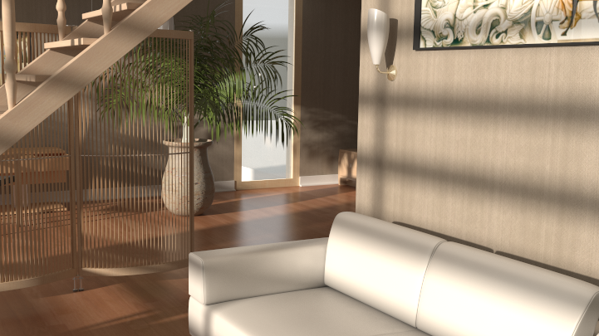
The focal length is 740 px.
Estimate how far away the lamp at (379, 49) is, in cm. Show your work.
Edge pixels: (380, 10), (389, 81)
True size: about 36.2 cm
Apparent size = sqrt((389 - 380)^2 + (81 - 10)^2) = 72 px
Distance from the camera = focal length * true size / apparent size = 740 * 36.2 / 72 = 372.1 cm
